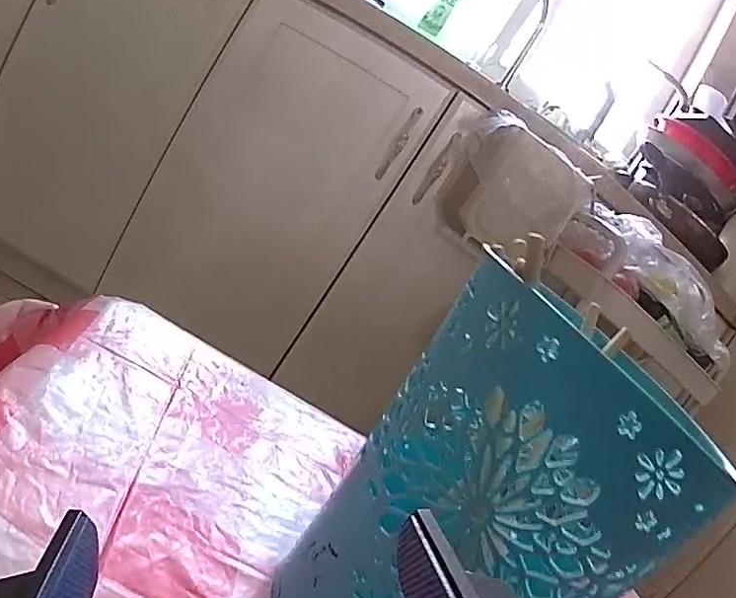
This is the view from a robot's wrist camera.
[request] Which object lies further away from the lens, the surface at (387, 294) or the surface at (644, 395)? Tell me briefly.
[reply] I think the surface at (387, 294).
[request] Compare the depth of the surface at (485, 349) and the surface at (562, 39). Which is farther? Tell me briefly.
[reply] The surface at (562, 39) is the more distant one.
[request] In this picture, how far from the camera is the surface at (658, 315)? Tell me briefly.
[reply] I'd estimate 0.853 m.
[request] For this photo, is the surface at (526, 530) or the surface at (329, 542) closer to the camera? Tell me briefly.
[reply] The surface at (526, 530) is closest.
